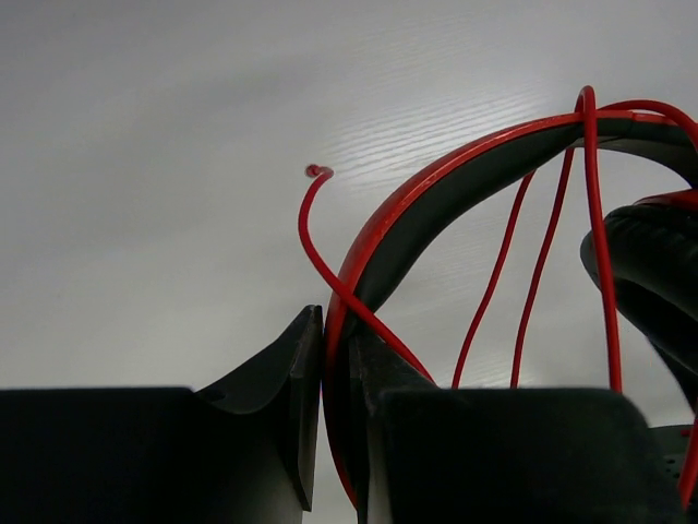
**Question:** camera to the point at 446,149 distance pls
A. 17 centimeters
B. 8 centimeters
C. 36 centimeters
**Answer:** C

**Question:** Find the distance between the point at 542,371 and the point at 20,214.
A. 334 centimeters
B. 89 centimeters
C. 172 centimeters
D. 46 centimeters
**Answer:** D

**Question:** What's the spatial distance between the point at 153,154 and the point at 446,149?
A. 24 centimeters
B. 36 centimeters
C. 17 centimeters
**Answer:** A

